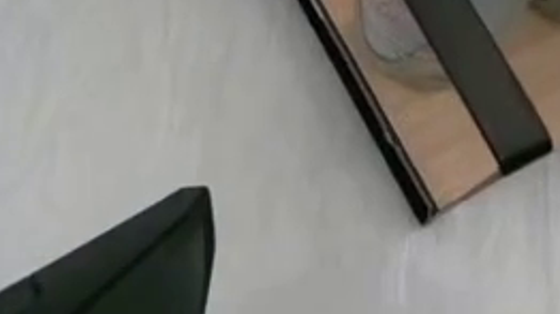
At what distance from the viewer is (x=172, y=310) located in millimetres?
87

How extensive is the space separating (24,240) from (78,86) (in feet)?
0.230

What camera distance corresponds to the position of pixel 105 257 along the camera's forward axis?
8.0 centimetres

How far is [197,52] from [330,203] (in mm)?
92

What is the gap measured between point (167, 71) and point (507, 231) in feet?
0.547

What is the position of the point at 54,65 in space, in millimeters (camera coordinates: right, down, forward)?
(-101, -42, 322)

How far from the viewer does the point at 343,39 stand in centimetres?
26.8

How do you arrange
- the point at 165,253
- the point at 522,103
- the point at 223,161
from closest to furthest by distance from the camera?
the point at 165,253
the point at 522,103
the point at 223,161

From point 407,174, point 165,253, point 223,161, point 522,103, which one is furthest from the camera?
point 223,161

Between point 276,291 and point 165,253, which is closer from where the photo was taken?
point 165,253

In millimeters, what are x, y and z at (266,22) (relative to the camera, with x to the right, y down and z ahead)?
(-6, -62, 316)

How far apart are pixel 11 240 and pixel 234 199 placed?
0.096m

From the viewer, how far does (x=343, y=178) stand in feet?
0.988

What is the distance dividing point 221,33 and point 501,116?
21.4 cm

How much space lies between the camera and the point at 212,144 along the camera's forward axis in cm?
30.9

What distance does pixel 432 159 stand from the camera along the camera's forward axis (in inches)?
10.03

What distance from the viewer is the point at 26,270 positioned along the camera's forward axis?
1.014 feet

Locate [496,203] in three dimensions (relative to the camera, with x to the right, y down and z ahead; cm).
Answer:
(9.5, 2.1, 29.3)

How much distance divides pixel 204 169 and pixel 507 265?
5.43 inches

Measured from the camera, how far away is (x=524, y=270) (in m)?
0.288

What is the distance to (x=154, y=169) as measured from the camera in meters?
0.310
